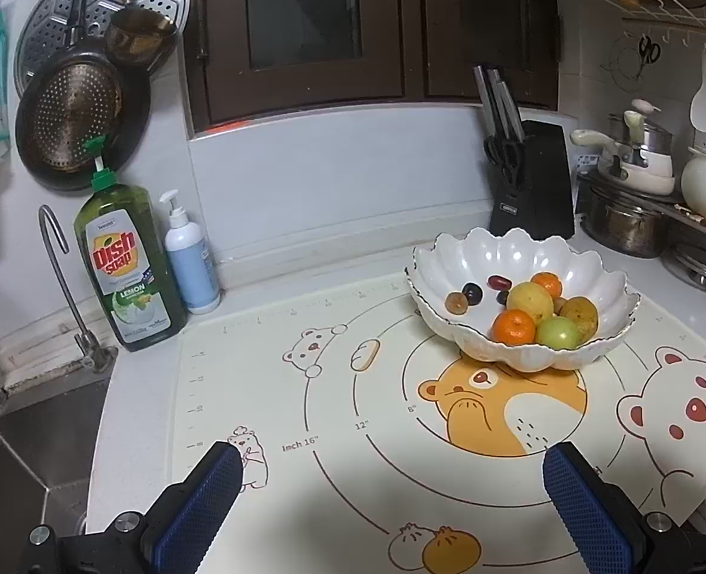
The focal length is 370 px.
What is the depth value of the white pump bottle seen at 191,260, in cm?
48.2
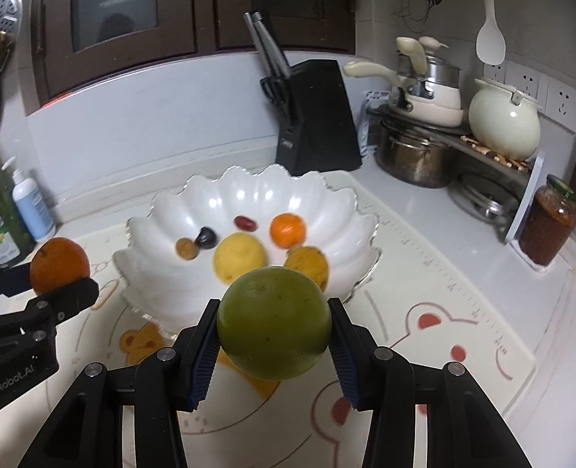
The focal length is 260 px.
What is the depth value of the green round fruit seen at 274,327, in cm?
8.5
